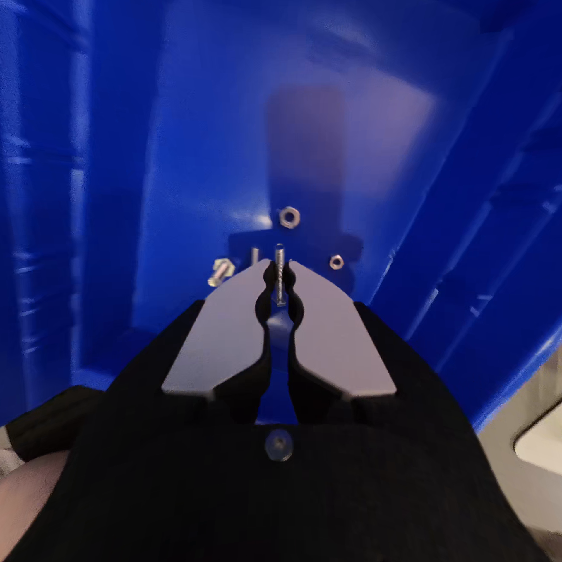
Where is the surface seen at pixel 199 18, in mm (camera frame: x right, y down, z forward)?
(-45, -145, 131)

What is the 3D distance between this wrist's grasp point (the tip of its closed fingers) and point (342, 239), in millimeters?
57

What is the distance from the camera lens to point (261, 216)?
0.548 feet

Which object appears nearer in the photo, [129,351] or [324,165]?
[324,165]

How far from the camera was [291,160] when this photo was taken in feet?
0.50

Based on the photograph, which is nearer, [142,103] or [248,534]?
[248,534]

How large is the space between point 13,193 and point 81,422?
229 millimetres

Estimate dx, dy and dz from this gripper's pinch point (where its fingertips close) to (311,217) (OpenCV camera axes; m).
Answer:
(0.022, -0.035, 0.023)

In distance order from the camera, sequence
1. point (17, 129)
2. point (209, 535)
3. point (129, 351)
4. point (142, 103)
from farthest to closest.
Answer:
point (129, 351), point (142, 103), point (17, 129), point (209, 535)

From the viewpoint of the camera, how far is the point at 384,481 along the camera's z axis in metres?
0.04

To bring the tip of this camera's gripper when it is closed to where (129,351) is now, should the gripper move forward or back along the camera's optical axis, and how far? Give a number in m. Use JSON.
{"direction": "forward", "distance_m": 0.044}

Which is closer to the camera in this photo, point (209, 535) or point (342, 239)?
point (209, 535)

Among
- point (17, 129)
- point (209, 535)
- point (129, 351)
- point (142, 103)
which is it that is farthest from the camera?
point (129, 351)

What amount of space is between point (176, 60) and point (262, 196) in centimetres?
8.9

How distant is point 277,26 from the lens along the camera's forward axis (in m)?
0.13

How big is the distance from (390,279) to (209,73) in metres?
0.17

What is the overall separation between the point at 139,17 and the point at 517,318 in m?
0.22

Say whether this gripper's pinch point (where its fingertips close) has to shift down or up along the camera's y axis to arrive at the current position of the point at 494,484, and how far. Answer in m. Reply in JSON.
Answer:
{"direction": "down", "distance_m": 0.051}

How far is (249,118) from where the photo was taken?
147 mm

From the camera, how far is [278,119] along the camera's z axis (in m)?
0.15

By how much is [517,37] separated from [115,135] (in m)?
0.22

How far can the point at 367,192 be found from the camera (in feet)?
0.52

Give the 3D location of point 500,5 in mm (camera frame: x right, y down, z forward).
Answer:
(110, -139, 119)

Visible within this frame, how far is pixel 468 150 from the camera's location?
13.4 cm

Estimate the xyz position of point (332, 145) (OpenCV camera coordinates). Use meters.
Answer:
(0.033, -0.086, 0.150)

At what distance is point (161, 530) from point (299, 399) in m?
0.04

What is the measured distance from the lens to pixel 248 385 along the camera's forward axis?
0.224 feet
